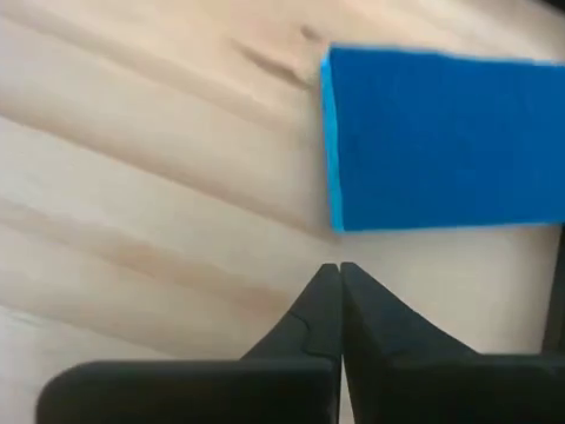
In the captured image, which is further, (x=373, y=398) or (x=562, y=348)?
(x=562, y=348)

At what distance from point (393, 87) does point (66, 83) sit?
109mm

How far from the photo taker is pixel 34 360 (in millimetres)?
111

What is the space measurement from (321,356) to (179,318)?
73 mm

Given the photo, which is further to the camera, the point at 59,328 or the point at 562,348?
the point at 562,348

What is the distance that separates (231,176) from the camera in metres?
0.130

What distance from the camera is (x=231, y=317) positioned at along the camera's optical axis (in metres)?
0.122

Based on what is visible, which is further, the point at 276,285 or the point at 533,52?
the point at 533,52

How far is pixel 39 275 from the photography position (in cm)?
11.5

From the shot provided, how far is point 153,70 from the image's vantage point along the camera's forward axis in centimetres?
13.0

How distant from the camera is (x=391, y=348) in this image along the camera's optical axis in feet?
0.199

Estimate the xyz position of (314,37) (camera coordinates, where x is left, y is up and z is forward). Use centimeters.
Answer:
(-1.2, 6.5, 14.2)

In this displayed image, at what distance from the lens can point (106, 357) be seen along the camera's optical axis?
0.376 feet

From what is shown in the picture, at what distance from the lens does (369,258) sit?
135 mm

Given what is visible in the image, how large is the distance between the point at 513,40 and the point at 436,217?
9.5cm

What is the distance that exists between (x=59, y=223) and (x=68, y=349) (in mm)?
37

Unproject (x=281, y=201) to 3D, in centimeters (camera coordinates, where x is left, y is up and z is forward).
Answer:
(0.0, 0.3, 13.2)

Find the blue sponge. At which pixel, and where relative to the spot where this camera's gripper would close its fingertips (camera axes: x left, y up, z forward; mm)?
[457,139], offset (-48, 46, 29)
